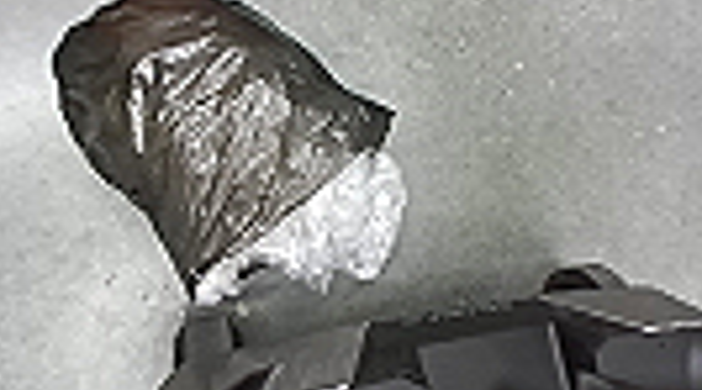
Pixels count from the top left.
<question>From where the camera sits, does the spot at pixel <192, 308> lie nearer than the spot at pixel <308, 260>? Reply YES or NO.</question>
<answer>NO</answer>
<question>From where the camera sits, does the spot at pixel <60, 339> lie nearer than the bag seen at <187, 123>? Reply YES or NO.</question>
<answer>NO</answer>
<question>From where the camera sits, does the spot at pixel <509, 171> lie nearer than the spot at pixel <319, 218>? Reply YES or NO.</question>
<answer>NO</answer>
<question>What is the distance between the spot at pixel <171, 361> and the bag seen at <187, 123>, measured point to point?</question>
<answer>About 37.0 cm apart.</answer>
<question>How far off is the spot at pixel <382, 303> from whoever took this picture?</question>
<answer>Its depth is about 73.3 cm.</answer>
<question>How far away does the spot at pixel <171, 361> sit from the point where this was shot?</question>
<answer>Its depth is about 64.9 cm.</answer>
